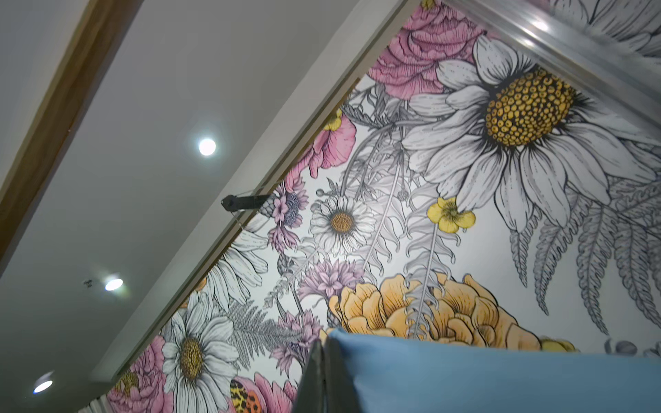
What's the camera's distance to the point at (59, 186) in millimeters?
1247 mm
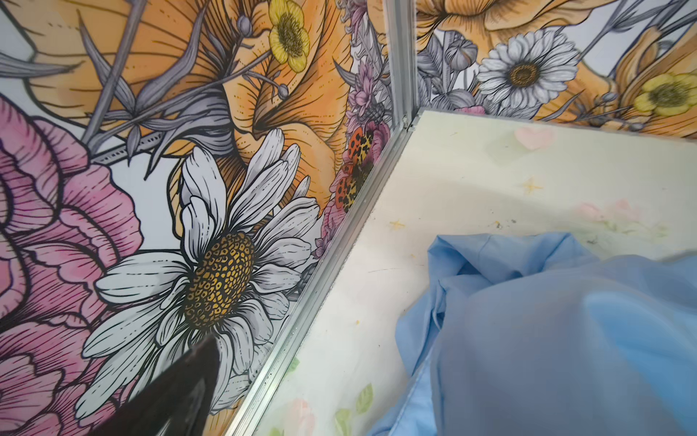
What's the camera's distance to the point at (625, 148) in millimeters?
344 mm
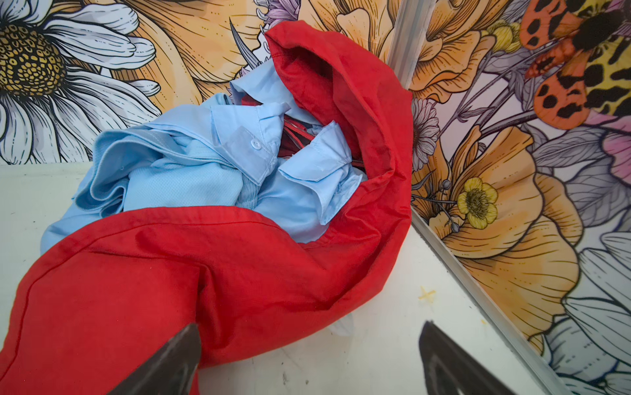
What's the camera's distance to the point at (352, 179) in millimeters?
247 mm
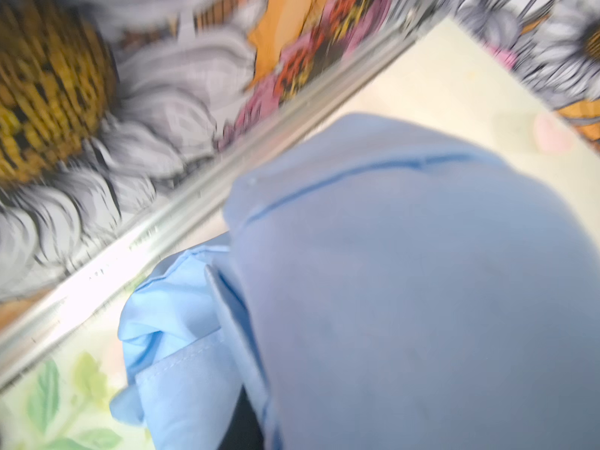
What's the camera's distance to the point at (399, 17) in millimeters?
384 mm
